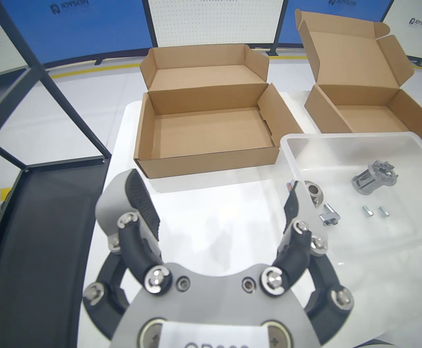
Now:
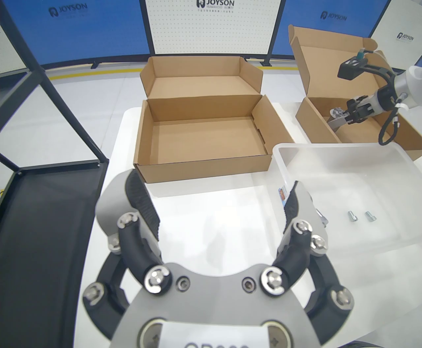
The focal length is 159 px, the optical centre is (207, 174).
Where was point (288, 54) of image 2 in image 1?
[295, 42]
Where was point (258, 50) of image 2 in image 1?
[264, 39]
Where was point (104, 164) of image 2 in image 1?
[108, 160]
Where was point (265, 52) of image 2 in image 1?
[271, 41]
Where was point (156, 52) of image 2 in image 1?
[159, 45]
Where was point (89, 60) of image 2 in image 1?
[92, 57]
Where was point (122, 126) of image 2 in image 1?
[124, 121]
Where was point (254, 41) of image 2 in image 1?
[259, 30]
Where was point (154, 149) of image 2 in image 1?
[156, 144]
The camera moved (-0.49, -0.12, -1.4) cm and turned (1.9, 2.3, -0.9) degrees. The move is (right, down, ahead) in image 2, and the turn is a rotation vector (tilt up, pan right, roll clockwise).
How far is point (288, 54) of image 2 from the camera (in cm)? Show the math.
Same point in image 1: (295, 42)
Lens distortion: too large to triangulate
Estimated depth ≈ 179.4 cm
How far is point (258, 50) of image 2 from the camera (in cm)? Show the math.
Same point in image 1: (264, 39)
Lens distortion: too large to triangulate
Estimated depth ≈ 173.5 cm
